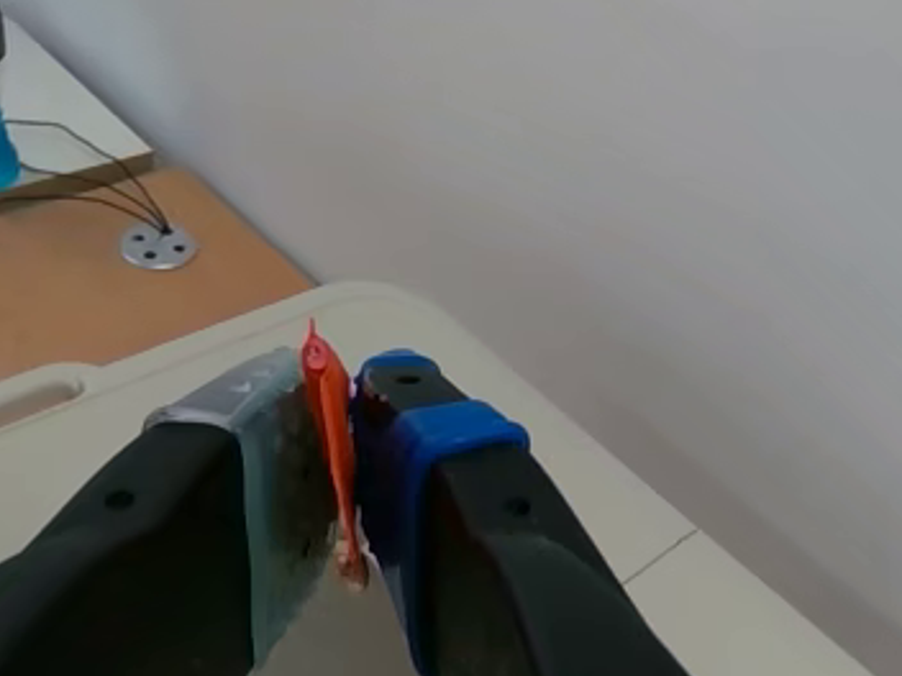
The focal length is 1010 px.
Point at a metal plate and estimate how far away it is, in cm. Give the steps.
Location: (149, 249)
Edges: (121, 243), (195, 251)
Span in the image = √((195 − 121)² + (251 − 243)²) = 74 px
Real span ≈ 7.1 cm
Depth = focal length × real span / span in the image = 1010 × 7.1 / 74 = 96.9 cm
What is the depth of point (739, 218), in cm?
60.8
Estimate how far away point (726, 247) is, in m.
0.622
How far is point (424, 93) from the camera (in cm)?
77.4
